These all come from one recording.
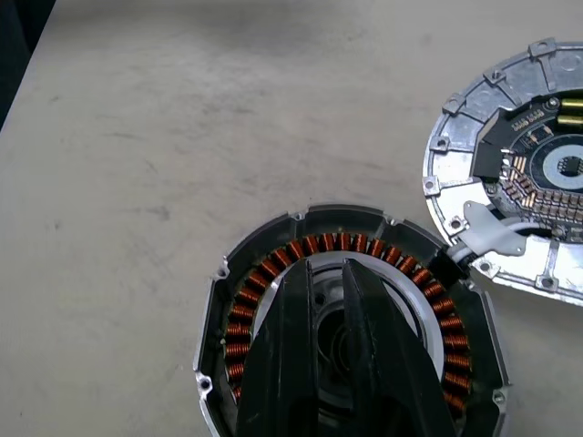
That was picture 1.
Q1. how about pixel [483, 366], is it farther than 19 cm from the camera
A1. No.

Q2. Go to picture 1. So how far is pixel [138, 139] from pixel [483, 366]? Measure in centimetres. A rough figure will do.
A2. 15 cm.

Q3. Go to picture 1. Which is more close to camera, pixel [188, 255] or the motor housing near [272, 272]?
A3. The motor housing near [272, 272].

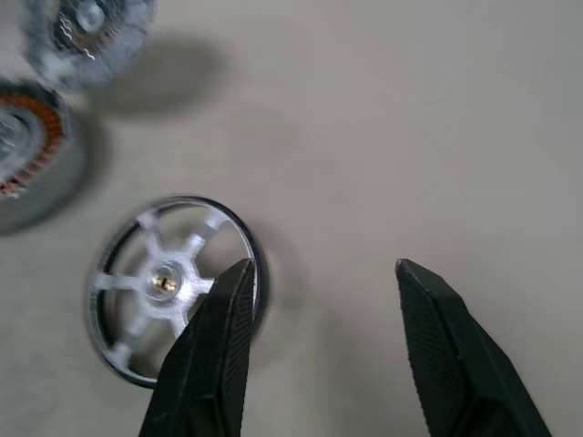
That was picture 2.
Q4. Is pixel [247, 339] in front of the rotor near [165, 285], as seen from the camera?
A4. Yes.

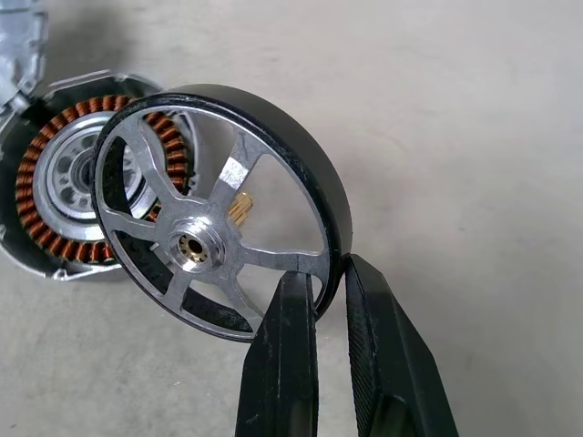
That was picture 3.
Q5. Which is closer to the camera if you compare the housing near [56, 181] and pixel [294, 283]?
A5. Pixel [294, 283].

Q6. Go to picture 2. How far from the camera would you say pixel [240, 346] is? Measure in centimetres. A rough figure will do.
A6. 8 cm.

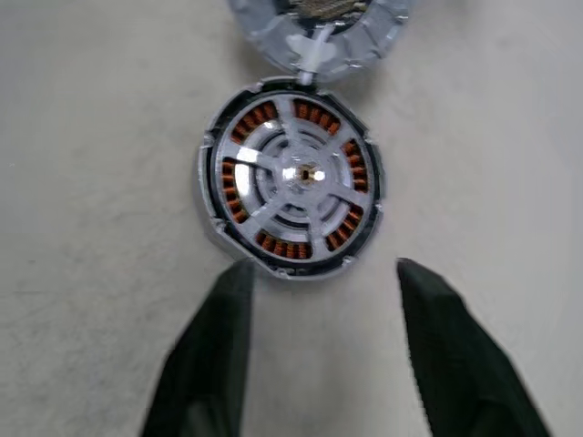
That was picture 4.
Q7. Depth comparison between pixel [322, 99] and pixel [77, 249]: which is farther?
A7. Pixel [322, 99].

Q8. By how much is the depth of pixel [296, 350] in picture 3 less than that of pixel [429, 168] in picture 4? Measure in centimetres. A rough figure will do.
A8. 16 cm.

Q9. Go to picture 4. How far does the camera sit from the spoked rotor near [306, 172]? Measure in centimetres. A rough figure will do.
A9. 17 cm.

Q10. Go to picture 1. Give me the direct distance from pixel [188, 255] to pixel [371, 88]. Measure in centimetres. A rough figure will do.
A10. 12 cm.

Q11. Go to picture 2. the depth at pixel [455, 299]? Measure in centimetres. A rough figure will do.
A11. 8 cm.

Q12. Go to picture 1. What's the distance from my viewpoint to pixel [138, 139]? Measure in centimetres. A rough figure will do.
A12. 15 cm.

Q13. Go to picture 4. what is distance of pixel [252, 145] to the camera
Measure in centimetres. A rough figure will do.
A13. 16 cm.

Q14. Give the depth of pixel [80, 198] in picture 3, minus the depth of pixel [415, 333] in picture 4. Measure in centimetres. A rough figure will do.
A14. 6 cm.

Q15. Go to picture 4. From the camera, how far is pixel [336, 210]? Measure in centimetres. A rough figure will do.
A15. 17 cm.

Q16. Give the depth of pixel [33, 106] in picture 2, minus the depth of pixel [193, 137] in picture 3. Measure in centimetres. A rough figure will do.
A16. 5 cm.

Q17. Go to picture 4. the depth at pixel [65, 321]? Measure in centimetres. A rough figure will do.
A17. 14 cm.

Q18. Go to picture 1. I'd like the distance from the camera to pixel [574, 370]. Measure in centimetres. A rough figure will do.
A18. 10 cm.

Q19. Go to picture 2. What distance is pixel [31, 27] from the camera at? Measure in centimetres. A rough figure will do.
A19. 19 cm.

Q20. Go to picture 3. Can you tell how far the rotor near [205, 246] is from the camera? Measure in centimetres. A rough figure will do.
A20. 10 cm.

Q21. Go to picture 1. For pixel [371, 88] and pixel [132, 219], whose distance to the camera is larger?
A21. Pixel [371, 88].

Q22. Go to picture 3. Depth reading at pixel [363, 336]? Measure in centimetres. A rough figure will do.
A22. 7 cm.

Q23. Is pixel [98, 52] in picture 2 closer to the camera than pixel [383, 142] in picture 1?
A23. No.

